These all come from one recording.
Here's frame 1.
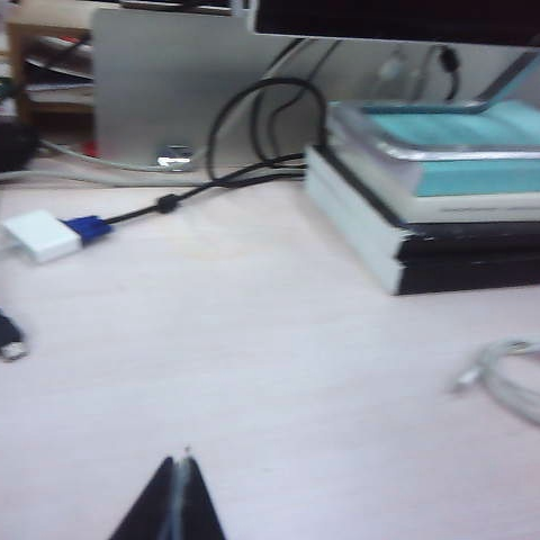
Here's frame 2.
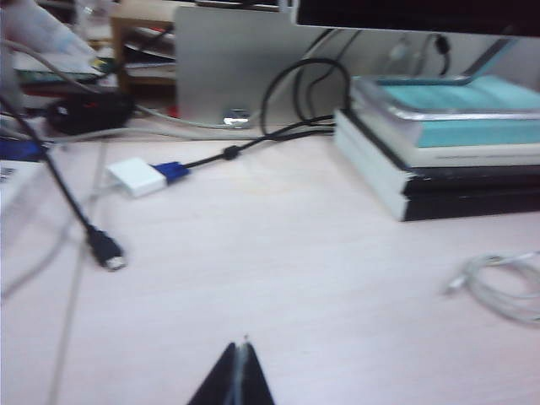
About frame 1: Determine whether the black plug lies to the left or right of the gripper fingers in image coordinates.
Left.
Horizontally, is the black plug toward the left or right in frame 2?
Left.
